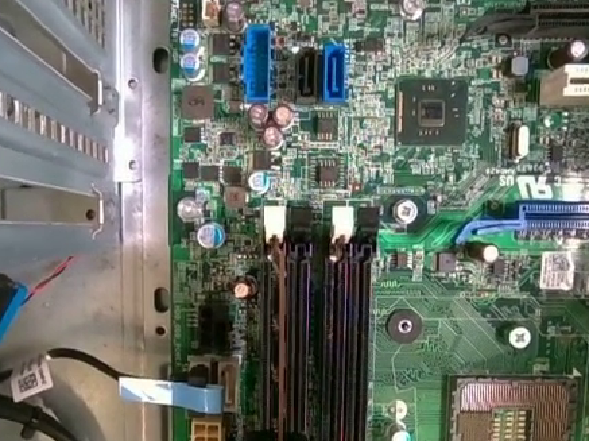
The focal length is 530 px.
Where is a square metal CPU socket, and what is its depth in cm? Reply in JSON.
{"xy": [510, 433], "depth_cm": 18.7}
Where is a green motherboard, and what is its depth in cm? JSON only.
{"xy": [461, 116], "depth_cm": 17.7}
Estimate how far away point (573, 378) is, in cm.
18.4
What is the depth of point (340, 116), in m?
0.179
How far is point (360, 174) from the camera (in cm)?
18.0
